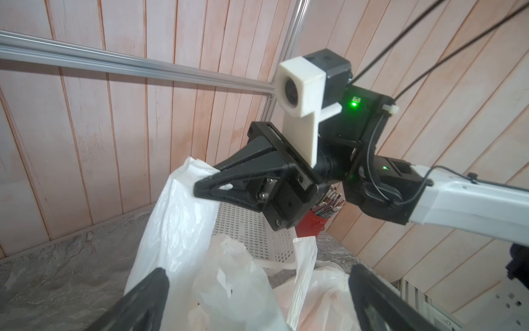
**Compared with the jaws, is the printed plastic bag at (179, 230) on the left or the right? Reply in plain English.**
In the photo, the printed plastic bag at (179, 230) is found to the left of the gripper.

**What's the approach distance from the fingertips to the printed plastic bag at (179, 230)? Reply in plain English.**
Moving straight along its axis, the tool tip reaches the level of the printed plastic bag at (179, 230) after 0.044 metres.

